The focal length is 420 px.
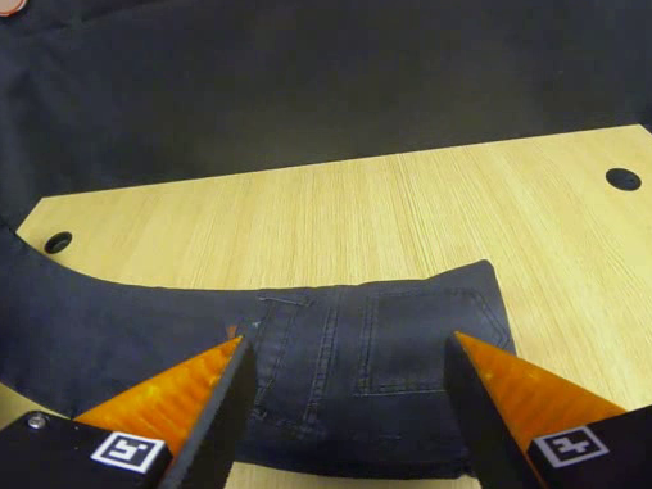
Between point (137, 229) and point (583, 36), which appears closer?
point (583, 36)

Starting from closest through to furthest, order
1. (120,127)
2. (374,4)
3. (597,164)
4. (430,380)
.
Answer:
1. (430,380)
2. (374,4)
3. (597,164)
4. (120,127)

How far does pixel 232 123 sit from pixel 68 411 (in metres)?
0.472

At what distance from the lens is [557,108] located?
49.7 cm

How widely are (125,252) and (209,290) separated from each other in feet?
0.590

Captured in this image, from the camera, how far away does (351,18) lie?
1.348ft

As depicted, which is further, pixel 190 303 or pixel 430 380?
pixel 190 303

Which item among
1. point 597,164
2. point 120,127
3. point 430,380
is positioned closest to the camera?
point 430,380

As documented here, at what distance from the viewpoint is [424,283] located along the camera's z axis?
1.181ft

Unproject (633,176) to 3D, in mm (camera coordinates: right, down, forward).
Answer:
(416, -83, 439)

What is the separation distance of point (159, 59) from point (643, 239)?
2.152ft

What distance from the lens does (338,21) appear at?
415 millimetres

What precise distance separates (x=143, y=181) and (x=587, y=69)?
2.408ft

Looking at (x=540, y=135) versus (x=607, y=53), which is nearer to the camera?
(x=607, y=53)

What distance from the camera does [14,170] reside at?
668 mm

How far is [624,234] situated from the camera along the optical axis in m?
0.380

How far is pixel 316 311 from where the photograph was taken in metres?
0.371

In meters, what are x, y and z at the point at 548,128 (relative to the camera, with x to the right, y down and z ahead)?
(0.334, -0.183, 0.529)

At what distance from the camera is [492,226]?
0.445 m

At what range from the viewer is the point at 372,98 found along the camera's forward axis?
50.5cm

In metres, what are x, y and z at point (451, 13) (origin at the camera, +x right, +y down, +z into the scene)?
(0.148, -0.300, 0.394)

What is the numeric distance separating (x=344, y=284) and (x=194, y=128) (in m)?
0.344

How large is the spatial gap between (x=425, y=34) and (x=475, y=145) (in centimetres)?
21.2
